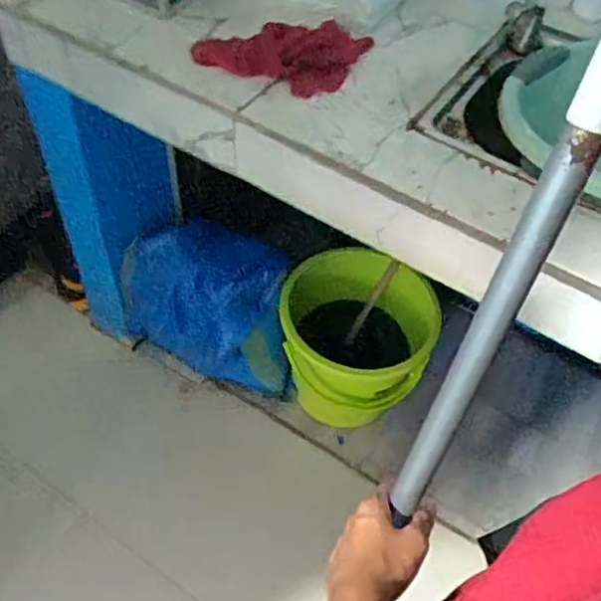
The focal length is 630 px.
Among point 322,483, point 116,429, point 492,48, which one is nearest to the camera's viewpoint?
point 492,48

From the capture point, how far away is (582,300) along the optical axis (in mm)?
662

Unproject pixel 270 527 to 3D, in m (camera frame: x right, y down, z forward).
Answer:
(-0.096, 0.719, 1.990)

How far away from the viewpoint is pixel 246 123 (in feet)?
2.606

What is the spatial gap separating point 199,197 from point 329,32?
0.469m

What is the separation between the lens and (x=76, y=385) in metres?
1.761

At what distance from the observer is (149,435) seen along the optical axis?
1.879 meters

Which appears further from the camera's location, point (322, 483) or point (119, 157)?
point (322, 483)

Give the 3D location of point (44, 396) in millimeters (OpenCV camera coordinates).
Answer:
(-710, 266, 1745)

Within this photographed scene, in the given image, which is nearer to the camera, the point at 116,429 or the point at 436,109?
the point at 436,109

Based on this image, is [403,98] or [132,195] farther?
[132,195]

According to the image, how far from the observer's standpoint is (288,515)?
2.008 m

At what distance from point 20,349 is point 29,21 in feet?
3.328

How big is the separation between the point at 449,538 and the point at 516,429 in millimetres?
315

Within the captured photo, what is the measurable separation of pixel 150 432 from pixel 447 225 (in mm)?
1392

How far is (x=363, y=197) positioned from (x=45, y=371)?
127.0cm

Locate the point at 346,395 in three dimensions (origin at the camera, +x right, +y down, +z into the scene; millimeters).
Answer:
(94, 194, 1285)

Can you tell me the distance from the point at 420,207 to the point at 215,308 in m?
0.707

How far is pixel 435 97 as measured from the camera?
85.8 centimetres

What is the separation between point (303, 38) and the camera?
852mm

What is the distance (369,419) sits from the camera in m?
1.435

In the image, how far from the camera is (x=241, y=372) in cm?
144.2

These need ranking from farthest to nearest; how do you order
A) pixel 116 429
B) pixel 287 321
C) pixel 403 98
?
pixel 116 429
pixel 287 321
pixel 403 98
